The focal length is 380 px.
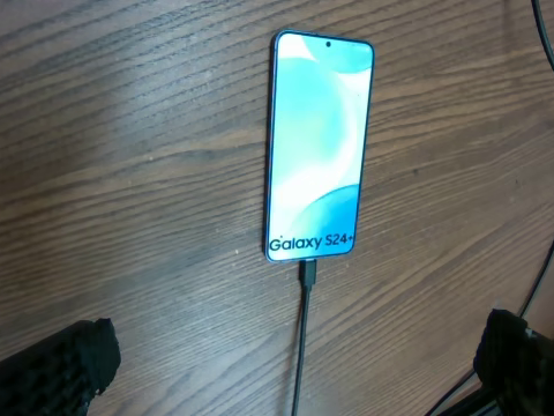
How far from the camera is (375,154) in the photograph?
29.4 centimetres

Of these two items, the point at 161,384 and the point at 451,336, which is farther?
the point at 451,336

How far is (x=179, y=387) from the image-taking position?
28.2 centimetres

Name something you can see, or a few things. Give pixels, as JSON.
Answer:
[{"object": "cable", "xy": [301, 346]}]

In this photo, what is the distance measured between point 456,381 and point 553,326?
0.534 ft

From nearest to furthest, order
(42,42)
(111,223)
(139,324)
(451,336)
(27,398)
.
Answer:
1. (27,398)
2. (42,42)
3. (111,223)
4. (139,324)
5. (451,336)

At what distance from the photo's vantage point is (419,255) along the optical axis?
0.34m

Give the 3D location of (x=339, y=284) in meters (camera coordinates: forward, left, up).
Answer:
(0.315, -0.053, -0.065)

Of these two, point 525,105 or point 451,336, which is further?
point 451,336

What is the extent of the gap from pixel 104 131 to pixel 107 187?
3.4 cm

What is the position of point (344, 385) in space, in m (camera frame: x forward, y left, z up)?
(0.350, -0.064, -0.167)

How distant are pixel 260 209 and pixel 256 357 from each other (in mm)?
124

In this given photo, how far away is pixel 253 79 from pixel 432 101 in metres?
0.15

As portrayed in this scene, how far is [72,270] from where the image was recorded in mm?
232

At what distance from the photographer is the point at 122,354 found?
259 mm

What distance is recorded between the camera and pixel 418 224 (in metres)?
0.33

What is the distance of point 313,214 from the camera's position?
277 mm

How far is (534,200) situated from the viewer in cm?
38.6
